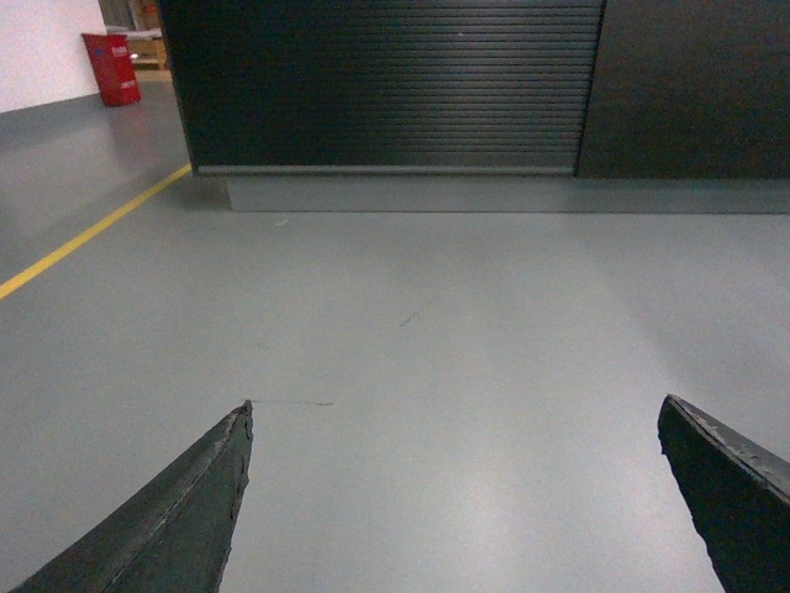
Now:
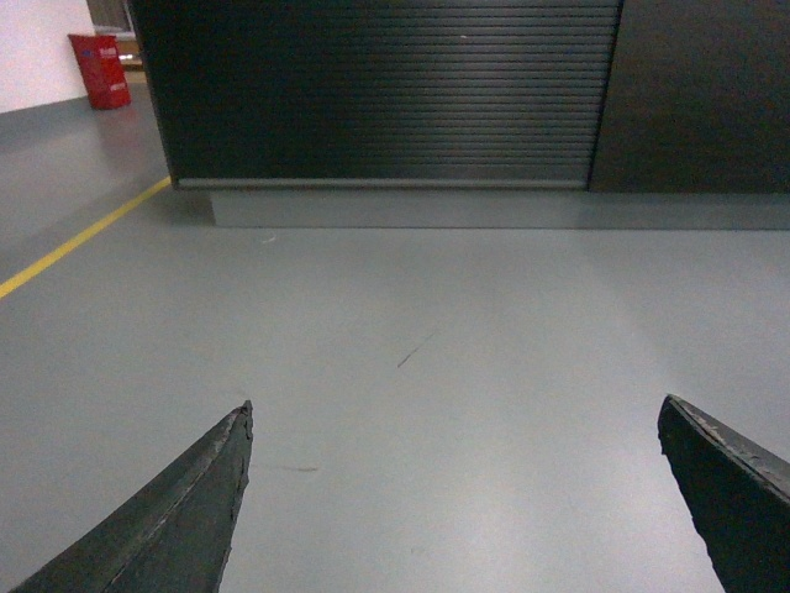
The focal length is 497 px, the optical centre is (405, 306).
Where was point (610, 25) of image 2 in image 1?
[594, 24]
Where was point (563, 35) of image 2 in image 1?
[551, 32]
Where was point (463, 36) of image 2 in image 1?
[460, 34]
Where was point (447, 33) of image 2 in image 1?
[445, 31]
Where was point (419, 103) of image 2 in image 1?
[419, 95]
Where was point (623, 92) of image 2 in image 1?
[607, 84]
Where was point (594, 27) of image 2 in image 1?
[579, 26]
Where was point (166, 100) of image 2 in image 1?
[185, 93]
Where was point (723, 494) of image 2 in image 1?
on the gripper
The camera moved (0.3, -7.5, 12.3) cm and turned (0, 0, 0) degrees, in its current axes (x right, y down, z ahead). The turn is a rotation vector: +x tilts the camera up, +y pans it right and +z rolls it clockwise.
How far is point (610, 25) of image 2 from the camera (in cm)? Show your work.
In image 1: (594, 24)
Lens distortion: small
With the camera's turn undone = (594, 24) rotated by (0, 0, 0) degrees = (594, 24)
Shift in x = 594 − 610 = -16 px
Pixels from centre = 594 − 405 = 189 px
Depth = (focal length × move right − pixels from centre × move ahead) / shift = (497 × 0.3 − 189 × 12.3) / (-16) = (149.1 − 2324.7) / (-16) = -2175.6 / (-16) = 136.0 cm
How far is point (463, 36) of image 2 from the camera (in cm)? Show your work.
In image 1: (460, 34)
Lens distortion: small
With the camera's turn undone = (460, 34) rotated by (0, 0, 0) degrees = (460, 34)
Shift in x = 460 − 463 = -3 px, too small to triangulate
Depth by eye ≈ 135.4 cm
